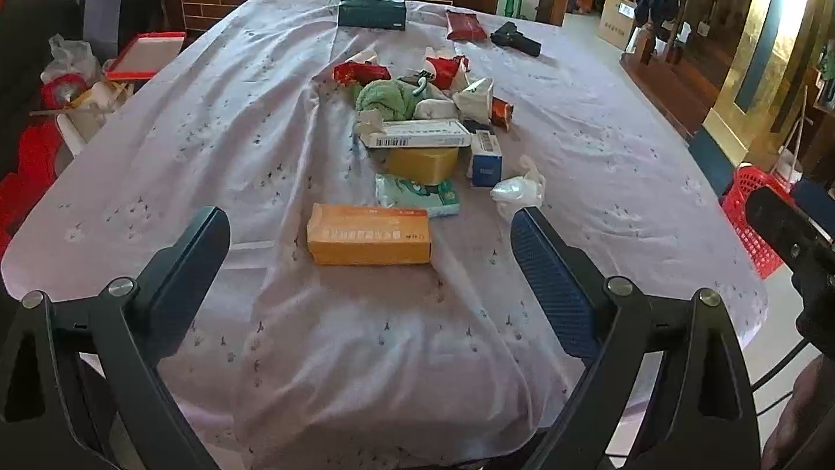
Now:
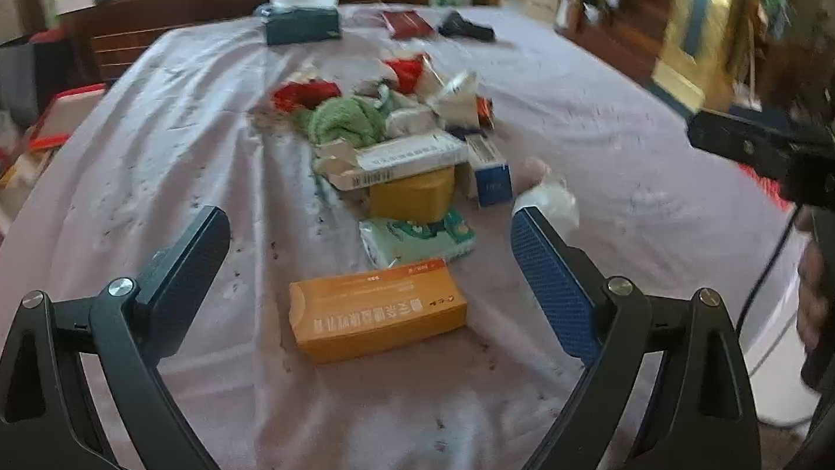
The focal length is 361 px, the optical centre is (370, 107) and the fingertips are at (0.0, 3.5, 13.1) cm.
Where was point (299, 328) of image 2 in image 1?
[312, 232]
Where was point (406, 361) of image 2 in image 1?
[381, 276]
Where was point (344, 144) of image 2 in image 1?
[376, 113]
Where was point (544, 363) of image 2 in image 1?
[476, 305]
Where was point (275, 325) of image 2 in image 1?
[295, 227]
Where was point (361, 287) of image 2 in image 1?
[362, 215]
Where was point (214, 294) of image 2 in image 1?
[255, 204]
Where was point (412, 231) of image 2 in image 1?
[412, 188]
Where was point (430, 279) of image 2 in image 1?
[412, 221]
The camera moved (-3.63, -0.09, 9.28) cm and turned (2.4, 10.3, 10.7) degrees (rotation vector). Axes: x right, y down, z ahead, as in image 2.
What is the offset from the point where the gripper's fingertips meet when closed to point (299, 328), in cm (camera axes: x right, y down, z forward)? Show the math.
Match in image 1: (312, 232)
Lens distortion: too large to triangulate
Depth ≈ 18.0 cm
Right of the camera ≈ -4.2 cm
Down from the camera ≈ 13.0 cm
From the fingertips = (right, down, depth) − fingertips = (-4.2, 13.0, 18.0) − (0.0, 3.5, 13.1) = (-4.2, 9.5, 4.9) cm
Between the fingers? no
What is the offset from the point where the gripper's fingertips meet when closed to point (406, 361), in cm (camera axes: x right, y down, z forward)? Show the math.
Match in image 1: (381, 276)
Lens distortion: too large to triangulate
Depth ≈ 17.9 cm
Right of the camera ≈ 2.2 cm
Down from the camera ≈ 15.5 cm
From the fingertips = (right, down, depth) − fingertips = (2.2, 15.5, 17.9) − (0.0, 3.5, 13.1) = (2.2, 12.0, 4.8) cm
Between the fingers? no
